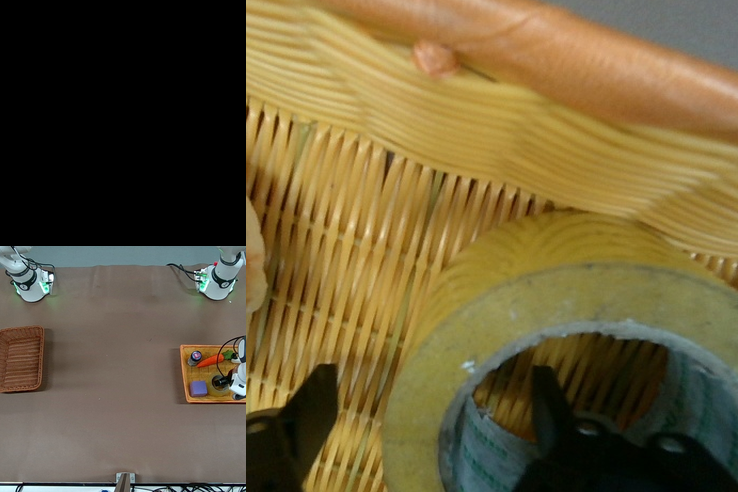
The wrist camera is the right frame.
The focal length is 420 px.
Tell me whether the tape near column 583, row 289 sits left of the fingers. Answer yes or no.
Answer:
no
